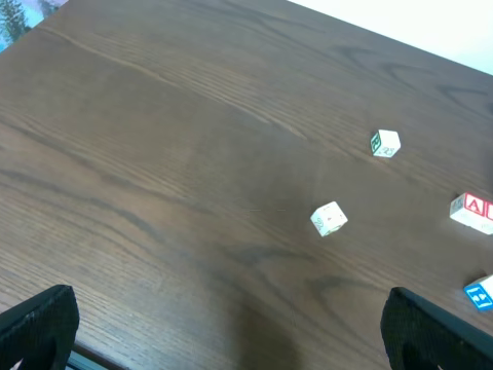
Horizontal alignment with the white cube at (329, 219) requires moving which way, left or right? Right.
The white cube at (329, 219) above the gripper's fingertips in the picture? Yes.
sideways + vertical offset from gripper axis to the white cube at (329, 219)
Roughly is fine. 5in right / 6in down.
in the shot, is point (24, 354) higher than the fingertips No.
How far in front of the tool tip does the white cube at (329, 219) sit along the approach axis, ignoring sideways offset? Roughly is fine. 12in.
